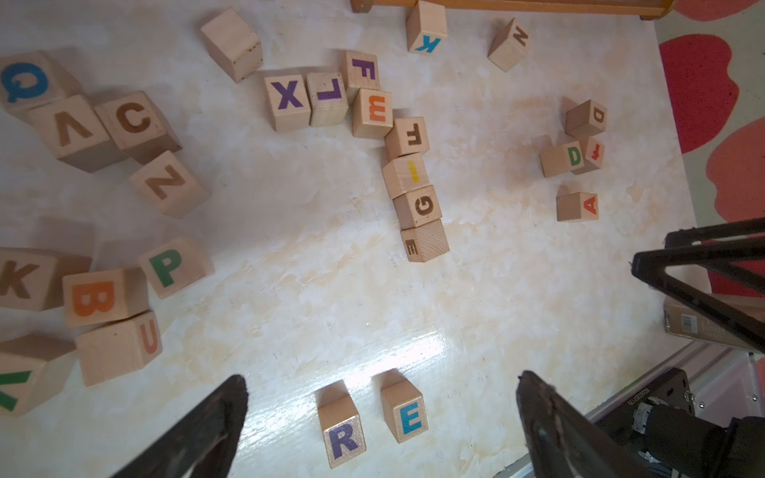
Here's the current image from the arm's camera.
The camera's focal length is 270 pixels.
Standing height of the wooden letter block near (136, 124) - 29 mm
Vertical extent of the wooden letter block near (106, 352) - 31 mm
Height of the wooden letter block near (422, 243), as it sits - 30 mm
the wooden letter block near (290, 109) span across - 30 mm
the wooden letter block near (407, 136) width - 39 mm
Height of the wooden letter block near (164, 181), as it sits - 29 mm
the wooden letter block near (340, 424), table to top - 29 mm
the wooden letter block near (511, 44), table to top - 30 mm
